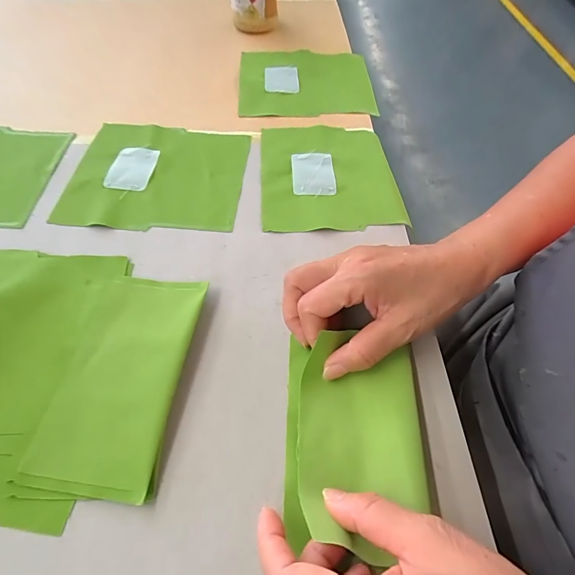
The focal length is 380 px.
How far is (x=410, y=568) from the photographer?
169mm

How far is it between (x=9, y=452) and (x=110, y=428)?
0.059 metres

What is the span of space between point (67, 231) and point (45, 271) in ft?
0.150

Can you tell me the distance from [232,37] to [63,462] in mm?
558

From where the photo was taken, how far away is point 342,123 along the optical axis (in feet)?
1.425

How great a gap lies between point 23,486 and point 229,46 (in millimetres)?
576

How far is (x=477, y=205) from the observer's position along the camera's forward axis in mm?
1560

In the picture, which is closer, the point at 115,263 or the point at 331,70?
the point at 115,263

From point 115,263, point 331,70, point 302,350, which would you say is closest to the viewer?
point 302,350

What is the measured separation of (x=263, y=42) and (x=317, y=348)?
0.513 m

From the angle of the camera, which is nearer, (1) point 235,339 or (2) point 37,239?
(1) point 235,339

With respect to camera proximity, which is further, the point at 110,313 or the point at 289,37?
the point at 289,37

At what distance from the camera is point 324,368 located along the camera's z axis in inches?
10.13

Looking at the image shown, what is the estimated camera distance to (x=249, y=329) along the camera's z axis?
0.287 m

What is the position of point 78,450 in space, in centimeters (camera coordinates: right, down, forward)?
(-12.8, 10.0, 23.2)

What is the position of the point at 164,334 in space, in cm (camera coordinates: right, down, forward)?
(-8.9, 3.4, 27.4)

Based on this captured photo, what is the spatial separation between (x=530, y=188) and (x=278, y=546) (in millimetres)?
300

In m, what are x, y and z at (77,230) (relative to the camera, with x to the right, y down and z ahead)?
(-0.185, -0.050, 0.333)

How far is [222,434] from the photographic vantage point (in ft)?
0.805

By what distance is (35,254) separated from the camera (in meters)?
0.314

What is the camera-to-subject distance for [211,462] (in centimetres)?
23.4

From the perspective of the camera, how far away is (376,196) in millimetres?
364

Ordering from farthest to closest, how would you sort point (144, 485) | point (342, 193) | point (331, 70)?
point (331, 70)
point (342, 193)
point (144, 485)
